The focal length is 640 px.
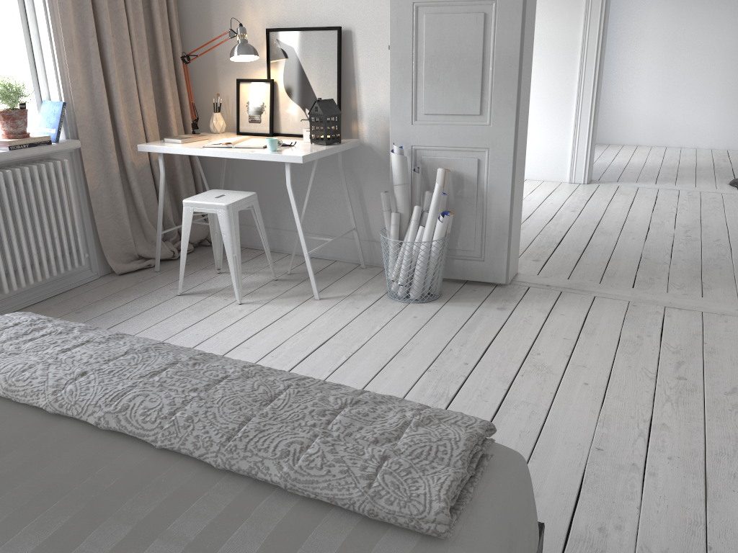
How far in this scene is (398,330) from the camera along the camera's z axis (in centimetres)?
307

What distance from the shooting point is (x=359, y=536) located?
1.03 metres

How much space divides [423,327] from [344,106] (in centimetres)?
145

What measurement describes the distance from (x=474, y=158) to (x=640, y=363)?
1342 millimetres

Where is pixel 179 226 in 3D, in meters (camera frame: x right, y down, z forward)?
(-1.17, -0.30, 3.95)

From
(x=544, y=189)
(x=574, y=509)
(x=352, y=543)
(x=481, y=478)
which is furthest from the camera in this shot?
(x=544, y=189)

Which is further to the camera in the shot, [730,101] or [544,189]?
[730,101]

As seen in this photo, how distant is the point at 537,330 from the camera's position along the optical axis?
120 inches

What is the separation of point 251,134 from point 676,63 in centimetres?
633

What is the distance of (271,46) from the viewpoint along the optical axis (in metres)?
3.75

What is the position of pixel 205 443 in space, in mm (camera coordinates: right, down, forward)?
(-303, 315, 1186)

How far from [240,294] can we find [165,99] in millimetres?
1411

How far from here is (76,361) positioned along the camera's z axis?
1475 mm

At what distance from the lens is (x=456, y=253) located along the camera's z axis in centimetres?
360

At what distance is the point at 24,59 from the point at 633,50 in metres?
7.22

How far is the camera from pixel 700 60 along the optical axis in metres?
7.83

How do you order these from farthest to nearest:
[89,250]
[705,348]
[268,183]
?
[268,183] → [89,250] → [705,348]

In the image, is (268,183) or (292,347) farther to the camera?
(268,183)

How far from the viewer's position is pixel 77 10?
3.37 m

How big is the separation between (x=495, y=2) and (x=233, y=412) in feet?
8.55

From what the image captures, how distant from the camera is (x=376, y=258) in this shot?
3.95 m

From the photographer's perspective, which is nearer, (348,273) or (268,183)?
(348,273)

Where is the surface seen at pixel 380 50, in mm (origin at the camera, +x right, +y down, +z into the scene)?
(66, -1237, 3523)
